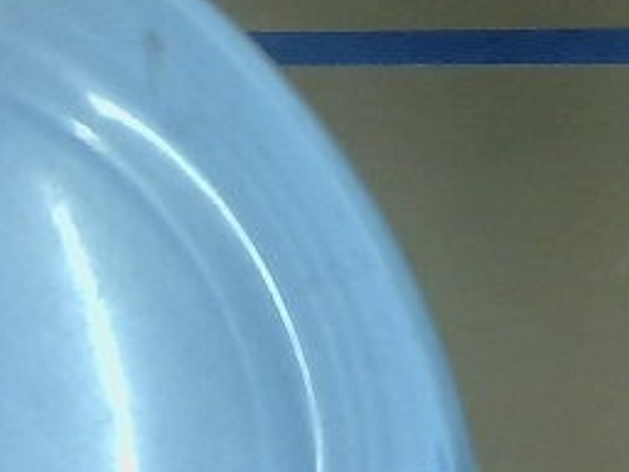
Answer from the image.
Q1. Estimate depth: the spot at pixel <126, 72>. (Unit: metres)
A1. Approx. 0.166 metres.

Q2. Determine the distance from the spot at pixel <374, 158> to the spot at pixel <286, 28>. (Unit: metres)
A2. Approx. 0.045 metres.

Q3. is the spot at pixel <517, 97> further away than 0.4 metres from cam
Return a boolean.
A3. False

